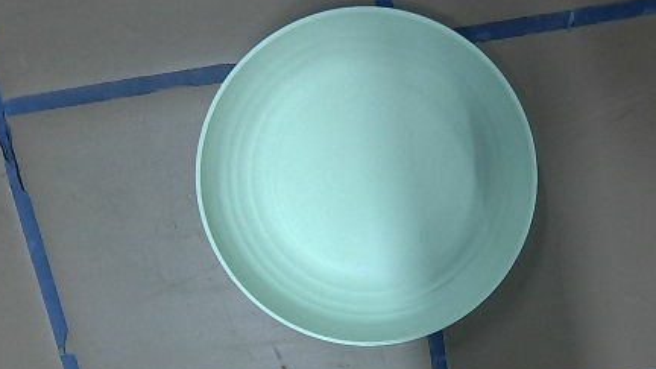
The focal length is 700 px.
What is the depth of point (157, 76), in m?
0.418
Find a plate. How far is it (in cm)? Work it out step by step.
Position in the image: (365, 175)
Opposite edges: (196, 176), (538, 176)
Apparent span = 538 − 196 = 342 px
Real span ≈ 20.0 cm
Depth = focal length × real span ÷ apparent span = 700 × 20.0 ÷ 342 = 40.9 cm
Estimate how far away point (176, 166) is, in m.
0.433
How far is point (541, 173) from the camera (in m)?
0.441
